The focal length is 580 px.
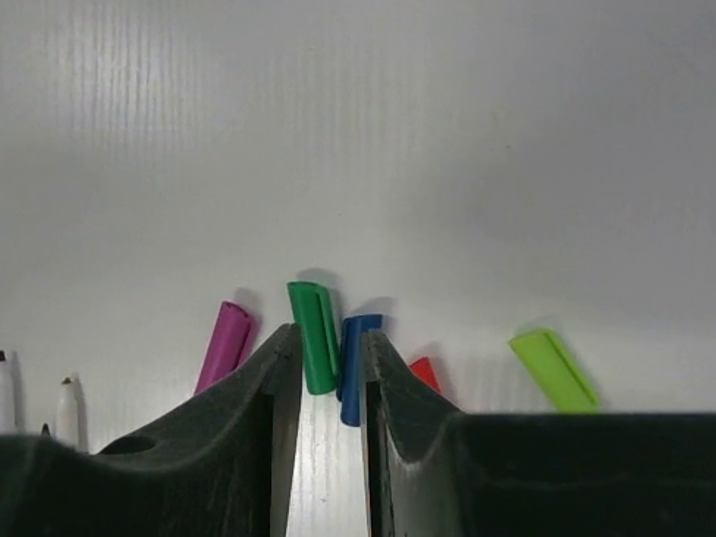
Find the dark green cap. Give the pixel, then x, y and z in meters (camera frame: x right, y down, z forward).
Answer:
[314, 336], at (-0.016, 0.025, 0.209)

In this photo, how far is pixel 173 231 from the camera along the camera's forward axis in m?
0.223

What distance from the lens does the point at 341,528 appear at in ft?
0.732

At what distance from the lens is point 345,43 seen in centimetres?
20.4

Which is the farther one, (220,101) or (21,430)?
(21,430)

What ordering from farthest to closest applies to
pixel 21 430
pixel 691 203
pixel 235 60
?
pixel 21 430
pixel 235 60
pixel 691 203

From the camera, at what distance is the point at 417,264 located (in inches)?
8.17

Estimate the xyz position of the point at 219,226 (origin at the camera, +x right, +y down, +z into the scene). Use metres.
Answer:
(-0.053, -0.016, 0.219)

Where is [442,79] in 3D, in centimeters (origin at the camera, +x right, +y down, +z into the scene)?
(2.9, -6.5, 20.0)

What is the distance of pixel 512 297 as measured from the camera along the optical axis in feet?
0.665

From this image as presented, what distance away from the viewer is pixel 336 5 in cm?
20.4

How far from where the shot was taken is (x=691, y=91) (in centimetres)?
18.6

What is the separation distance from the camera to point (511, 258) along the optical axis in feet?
0.662

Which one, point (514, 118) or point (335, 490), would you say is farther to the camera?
point (335, 490)

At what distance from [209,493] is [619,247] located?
0.563ft

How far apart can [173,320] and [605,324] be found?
160mm

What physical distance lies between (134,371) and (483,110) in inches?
6.60

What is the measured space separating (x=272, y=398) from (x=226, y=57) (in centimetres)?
15.4
